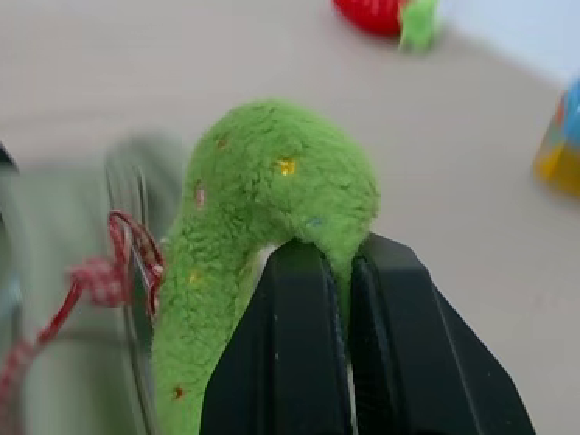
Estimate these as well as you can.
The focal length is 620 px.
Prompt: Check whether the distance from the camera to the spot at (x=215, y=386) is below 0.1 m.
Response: yes

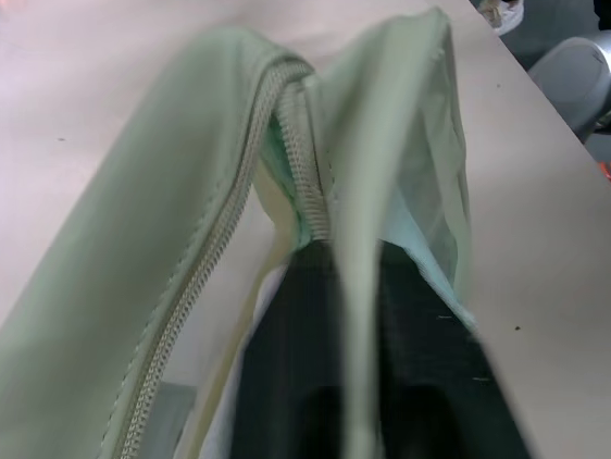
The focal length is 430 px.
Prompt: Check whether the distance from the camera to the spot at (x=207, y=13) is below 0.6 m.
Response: yes

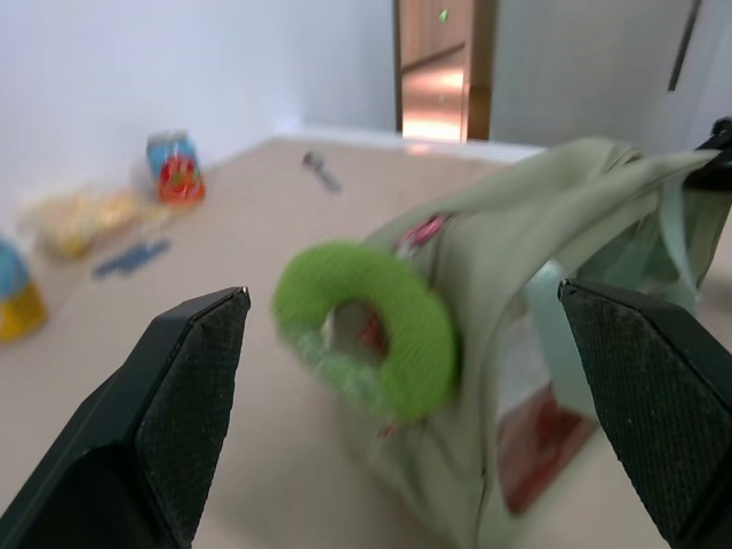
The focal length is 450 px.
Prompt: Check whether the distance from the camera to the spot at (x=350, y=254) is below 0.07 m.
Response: no

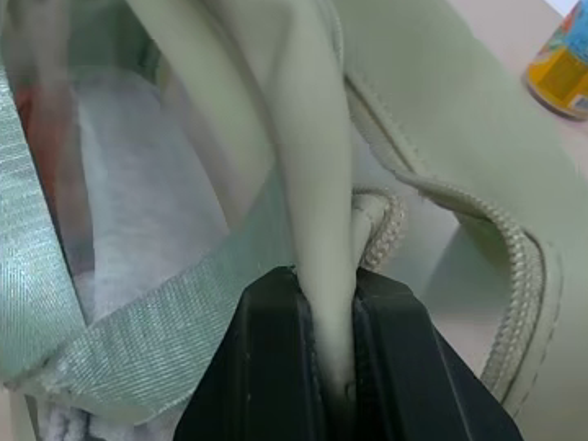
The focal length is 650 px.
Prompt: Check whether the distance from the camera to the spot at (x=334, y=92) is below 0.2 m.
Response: yes

